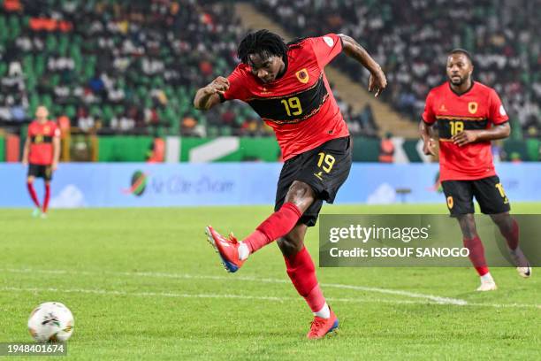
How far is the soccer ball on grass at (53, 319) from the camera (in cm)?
1177.3
